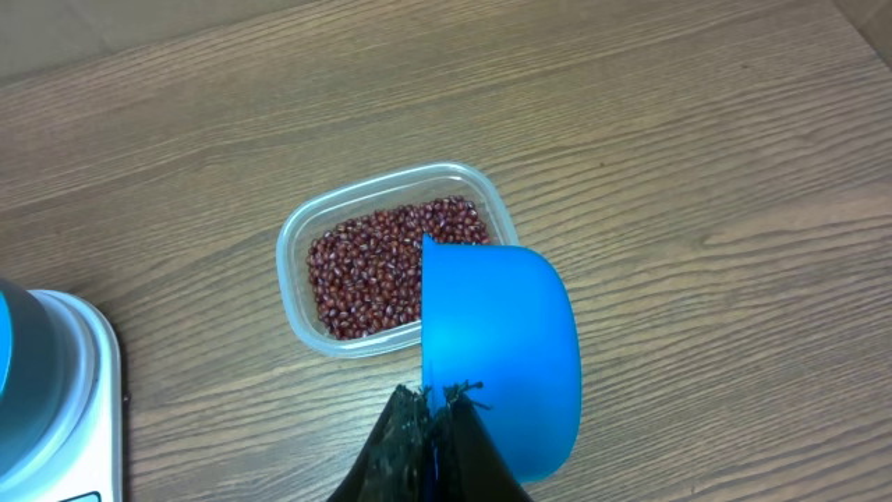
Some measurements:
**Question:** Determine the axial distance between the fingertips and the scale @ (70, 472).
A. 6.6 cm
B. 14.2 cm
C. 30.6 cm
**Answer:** B

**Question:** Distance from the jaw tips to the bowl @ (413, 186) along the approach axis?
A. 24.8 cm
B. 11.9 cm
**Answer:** A

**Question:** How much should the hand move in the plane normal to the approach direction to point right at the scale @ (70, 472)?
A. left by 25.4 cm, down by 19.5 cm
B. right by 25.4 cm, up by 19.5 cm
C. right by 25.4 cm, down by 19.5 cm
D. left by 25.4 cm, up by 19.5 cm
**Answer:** A

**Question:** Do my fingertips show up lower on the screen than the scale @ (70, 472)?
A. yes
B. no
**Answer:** B

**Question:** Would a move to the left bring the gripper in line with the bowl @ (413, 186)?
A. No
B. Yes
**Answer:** B

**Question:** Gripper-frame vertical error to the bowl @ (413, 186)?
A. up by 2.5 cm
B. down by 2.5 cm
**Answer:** B

